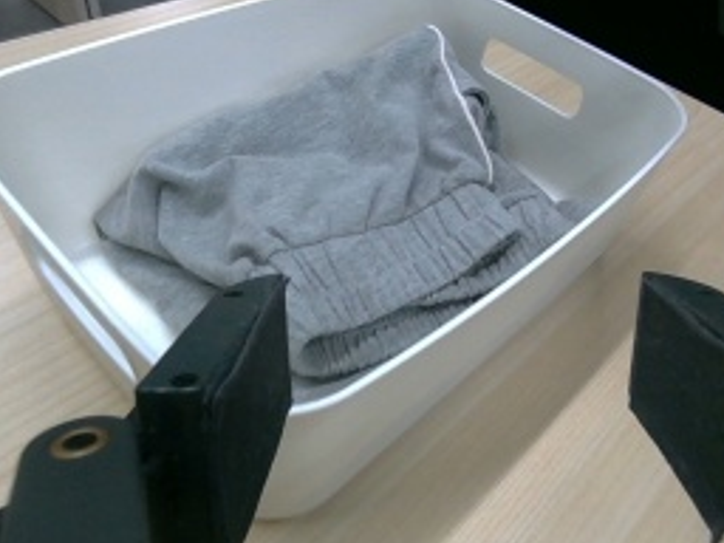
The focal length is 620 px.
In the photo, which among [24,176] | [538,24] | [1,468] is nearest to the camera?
[1,468]

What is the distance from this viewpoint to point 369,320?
27.2 centimetres

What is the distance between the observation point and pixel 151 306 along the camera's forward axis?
29.5cm

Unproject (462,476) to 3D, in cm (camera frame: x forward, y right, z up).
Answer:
(25.2, 4.2, -8.5)

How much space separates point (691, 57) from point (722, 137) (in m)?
0.264

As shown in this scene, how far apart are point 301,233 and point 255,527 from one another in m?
0.122

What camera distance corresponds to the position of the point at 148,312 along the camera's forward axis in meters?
0.295

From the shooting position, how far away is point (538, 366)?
29.3 cm

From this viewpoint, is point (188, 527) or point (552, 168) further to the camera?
point (552, 168)

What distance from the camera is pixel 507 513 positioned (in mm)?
243

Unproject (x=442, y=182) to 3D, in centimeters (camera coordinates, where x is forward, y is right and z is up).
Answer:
(31.7, 4.2, 4.6)

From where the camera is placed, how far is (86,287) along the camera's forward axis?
0.184 meters

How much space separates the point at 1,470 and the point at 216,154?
169 mm

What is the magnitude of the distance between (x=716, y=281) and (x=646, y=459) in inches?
5.44

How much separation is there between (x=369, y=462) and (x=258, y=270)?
0.305ft

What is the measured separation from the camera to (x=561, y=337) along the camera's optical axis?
306mm

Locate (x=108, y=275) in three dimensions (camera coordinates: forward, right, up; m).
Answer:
(0.308, -0.121, -0.002)

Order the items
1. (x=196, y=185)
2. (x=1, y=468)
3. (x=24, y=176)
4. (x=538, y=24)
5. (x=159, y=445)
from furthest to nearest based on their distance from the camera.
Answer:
(x=538, y=24)
(x=196, y=185)
(x=24, y=176)
(x=1, y=468)
(x=159, y=445)

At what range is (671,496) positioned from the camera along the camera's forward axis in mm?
253

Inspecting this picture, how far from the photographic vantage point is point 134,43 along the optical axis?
11.26 inches

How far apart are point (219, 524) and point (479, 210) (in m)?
0.249

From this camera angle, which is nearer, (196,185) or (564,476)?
(564,476)

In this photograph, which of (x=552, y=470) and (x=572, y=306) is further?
(x=572, y=306)
